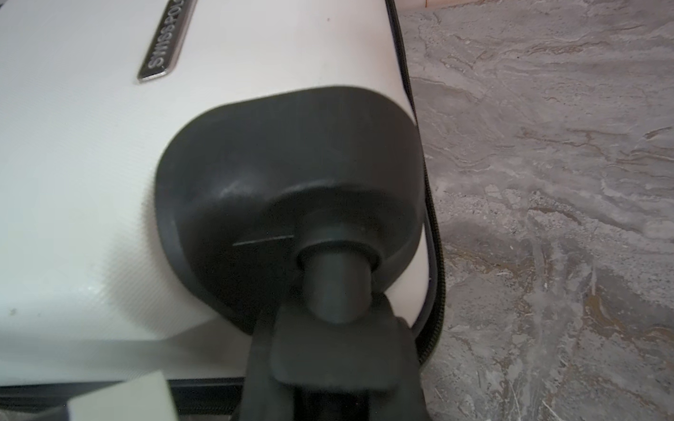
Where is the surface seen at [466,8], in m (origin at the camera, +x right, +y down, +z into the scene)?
(0.165, -0.242, 0.434)

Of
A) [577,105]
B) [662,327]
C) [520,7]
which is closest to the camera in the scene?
[662,327]

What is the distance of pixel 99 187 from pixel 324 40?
0.09 metres

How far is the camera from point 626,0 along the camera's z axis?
0.39 m

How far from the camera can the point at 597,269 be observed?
0.26m

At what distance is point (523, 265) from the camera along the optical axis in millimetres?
276

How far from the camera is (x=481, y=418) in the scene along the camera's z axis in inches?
9.12

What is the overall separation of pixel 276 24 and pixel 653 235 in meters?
0.32

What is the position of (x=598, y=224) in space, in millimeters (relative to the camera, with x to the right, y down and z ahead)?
(219, 13, 280)

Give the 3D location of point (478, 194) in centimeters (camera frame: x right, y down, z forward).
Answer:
(13.3, -1.3, 31.3)

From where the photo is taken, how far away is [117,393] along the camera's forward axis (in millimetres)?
67

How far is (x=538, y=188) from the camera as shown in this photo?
1.000ft

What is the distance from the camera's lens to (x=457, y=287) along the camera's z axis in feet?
0.91

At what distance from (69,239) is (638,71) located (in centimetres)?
47.3

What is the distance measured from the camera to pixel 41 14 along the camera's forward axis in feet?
0.61

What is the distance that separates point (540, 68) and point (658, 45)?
0.10 m

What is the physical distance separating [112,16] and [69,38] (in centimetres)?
2.5

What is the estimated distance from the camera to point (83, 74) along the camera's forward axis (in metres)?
0.14

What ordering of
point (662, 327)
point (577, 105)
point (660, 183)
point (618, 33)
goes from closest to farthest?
point (662, 327), point (660, 183), point (577, 105), point (618, 33)

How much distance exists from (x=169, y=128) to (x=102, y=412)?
0.08 metres

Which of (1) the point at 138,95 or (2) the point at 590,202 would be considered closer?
(1) the point at 138,95

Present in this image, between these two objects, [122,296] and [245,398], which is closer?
[245,398]

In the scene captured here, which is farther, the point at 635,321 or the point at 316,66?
the point at 635,321
